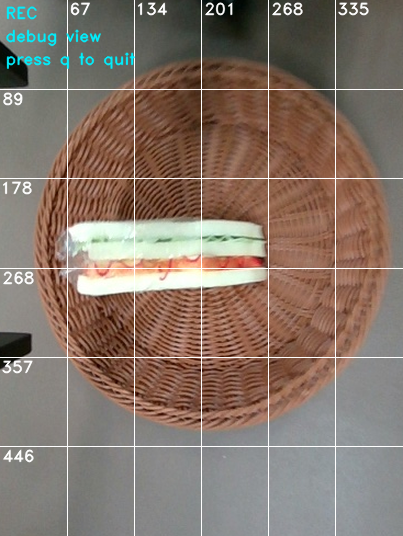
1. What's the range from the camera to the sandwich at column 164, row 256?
Around 0.303 meters
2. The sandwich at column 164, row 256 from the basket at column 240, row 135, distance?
Around 0.137 meters
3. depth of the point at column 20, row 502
Around 0.453 meters
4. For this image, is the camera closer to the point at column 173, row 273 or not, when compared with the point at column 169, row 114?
Yes
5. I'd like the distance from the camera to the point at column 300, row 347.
Around 0.340 meters
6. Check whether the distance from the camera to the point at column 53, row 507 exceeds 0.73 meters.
No
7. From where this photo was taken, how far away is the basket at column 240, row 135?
Around 0.367 meters
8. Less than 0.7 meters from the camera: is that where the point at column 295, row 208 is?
Yes
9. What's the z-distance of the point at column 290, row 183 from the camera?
Around 0.354 meters
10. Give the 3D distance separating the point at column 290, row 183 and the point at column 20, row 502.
Around 0.434 meters
